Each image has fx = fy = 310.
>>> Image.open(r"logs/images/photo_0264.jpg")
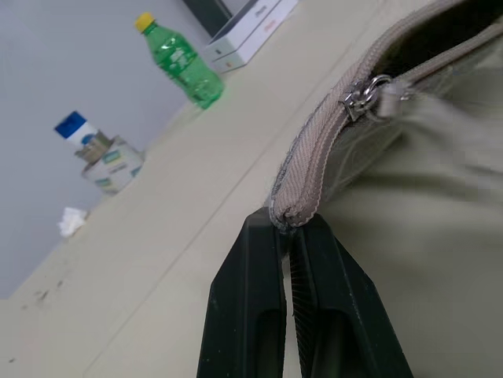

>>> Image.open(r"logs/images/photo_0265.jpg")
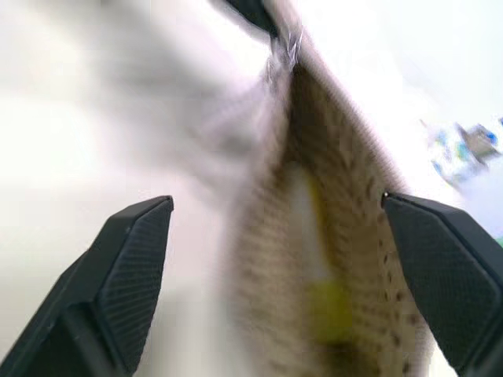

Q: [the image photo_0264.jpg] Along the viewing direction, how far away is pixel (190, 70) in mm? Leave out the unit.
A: 448
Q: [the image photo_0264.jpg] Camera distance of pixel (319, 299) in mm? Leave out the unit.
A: 62
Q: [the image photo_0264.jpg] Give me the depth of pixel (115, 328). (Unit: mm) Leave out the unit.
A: 248
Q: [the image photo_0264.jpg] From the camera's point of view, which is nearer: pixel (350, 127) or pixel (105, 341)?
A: pixel (350, 127)
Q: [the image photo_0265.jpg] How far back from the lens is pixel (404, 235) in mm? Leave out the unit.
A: 90
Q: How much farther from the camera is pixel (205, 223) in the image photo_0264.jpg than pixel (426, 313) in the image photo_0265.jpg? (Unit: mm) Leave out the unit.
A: 187
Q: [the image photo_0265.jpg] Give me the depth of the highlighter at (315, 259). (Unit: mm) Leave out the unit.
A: 182
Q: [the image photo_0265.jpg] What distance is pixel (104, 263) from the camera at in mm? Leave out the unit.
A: 62
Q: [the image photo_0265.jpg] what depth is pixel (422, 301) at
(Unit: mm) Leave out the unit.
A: 80
